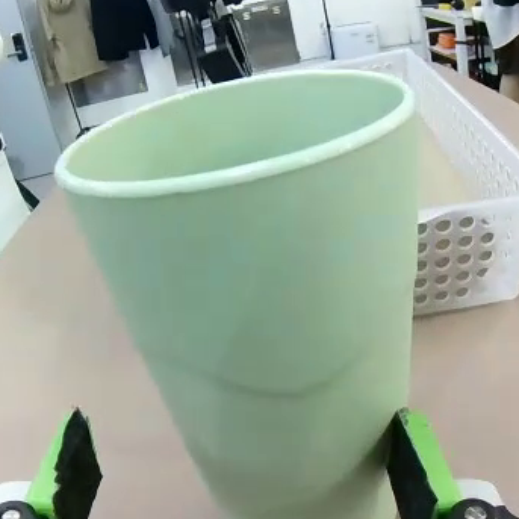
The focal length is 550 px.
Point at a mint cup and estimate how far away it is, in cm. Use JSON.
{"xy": [244, 209], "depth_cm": 8.2}
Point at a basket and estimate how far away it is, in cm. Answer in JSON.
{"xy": [472, 242], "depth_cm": 25.7}
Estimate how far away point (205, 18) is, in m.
0.432
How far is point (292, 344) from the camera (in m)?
0.098
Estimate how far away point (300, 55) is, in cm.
383.6
